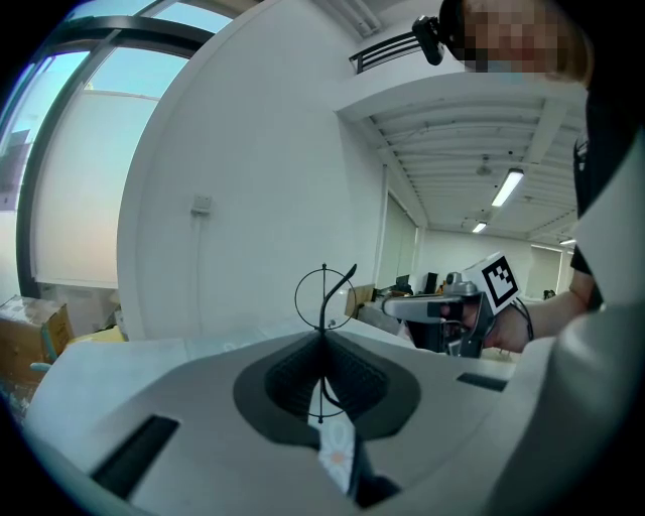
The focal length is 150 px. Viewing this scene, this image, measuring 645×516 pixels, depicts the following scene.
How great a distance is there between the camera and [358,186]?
1.456 m

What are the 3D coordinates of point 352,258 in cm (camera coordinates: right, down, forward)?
(31.0, 1.1, 151.9)

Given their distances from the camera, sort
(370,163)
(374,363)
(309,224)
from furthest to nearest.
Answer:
1. (370,163)
2. (309,224)
3. (374,363)

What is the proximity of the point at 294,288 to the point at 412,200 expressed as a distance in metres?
3.164

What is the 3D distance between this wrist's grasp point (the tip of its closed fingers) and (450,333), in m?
0.209

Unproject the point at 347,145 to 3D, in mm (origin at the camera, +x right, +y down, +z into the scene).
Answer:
(246, -1075, 1256)

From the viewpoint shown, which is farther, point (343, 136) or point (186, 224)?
point (343, 136)

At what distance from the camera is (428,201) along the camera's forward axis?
9.695ft

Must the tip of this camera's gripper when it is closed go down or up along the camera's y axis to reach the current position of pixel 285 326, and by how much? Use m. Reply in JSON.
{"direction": "down", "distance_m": 0.246}

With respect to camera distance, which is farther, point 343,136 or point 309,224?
point 343,136

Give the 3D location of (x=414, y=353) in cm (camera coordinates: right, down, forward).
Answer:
(4.9, 5.1, 6.5)

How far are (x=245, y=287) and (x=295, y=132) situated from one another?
1.050 m

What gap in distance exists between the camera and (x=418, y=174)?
7.092 ft

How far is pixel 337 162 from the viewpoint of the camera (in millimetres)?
1186

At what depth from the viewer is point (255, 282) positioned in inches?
32.36

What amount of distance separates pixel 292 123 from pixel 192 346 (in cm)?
130.0

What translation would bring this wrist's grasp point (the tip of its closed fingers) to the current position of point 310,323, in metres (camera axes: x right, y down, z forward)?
(-0.058, 0.256, 0.571)

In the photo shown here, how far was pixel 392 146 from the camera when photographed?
1.557 metres

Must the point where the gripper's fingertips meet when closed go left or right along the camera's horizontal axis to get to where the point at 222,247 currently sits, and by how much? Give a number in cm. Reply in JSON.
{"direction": "left", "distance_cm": 49.7}

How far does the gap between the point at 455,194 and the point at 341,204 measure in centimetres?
276.3

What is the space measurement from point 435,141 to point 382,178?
86.1 cm

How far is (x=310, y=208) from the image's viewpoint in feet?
3.448

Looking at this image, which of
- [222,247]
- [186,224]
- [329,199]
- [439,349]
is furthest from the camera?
[329,199]

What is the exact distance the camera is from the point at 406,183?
2.330m

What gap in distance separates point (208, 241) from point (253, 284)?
1.104 ft

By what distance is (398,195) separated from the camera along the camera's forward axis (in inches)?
99.49

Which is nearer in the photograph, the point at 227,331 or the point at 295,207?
the point at 227,331
